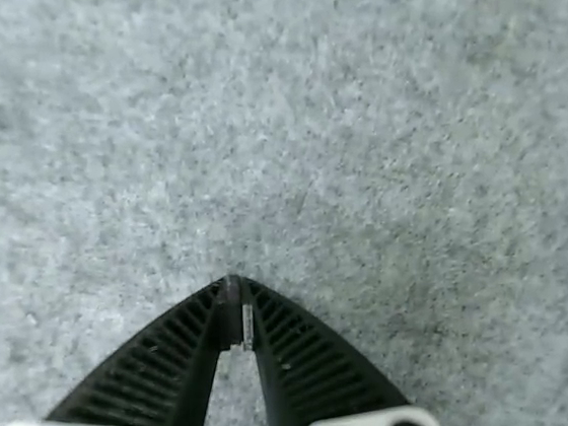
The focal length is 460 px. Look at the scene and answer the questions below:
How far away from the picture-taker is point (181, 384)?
0.087 metres

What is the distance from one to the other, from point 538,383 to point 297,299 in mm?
76

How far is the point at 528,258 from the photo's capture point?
0.419 feet

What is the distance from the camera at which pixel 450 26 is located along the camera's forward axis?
110 mm

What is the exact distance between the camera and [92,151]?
10.8cm

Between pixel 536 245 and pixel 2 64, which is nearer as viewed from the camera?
pixel 2 64

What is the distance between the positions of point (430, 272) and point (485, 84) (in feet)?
0.161

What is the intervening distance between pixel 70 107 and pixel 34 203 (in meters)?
0.025

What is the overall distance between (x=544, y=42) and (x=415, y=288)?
6.8 cm

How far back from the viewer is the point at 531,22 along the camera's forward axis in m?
0.112

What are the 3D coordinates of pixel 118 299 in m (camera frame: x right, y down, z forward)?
(-0.043, 0.022, 0.117)

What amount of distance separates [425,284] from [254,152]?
58mm

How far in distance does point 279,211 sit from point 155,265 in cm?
3.4

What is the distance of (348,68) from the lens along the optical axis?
110 mm

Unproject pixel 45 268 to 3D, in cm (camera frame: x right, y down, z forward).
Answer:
(-6.0, 1.4, 11.3)

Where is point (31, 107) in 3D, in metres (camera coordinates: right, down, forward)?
(-0.058, -0.024, 0.104)

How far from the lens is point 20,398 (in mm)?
118

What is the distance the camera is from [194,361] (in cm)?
9.4

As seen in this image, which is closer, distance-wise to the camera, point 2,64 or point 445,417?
point 2,64

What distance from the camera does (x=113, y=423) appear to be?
0.253 ft
